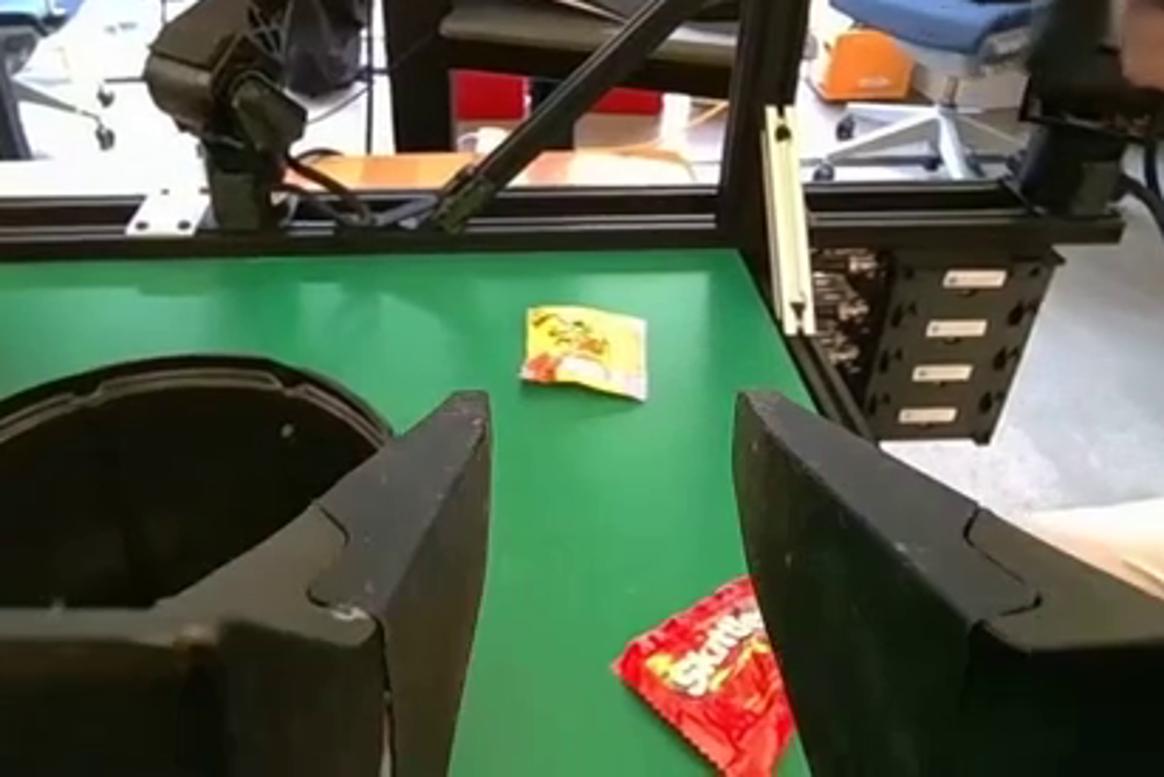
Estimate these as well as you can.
> Could you tell me the width of the yellow candy packet at (x=586, y=343)?
[A] 7.2 centimeters
[B] 18.7 centimeters
[C] 11.6 centimeters
[A] 7.2 centimeters
> which is nearer, the red packet at (x=699, y=668) or the yellow candy packet at (x=586, y=343)
[A] the yellow candy packet
[B] the red packet
[B] the red packet
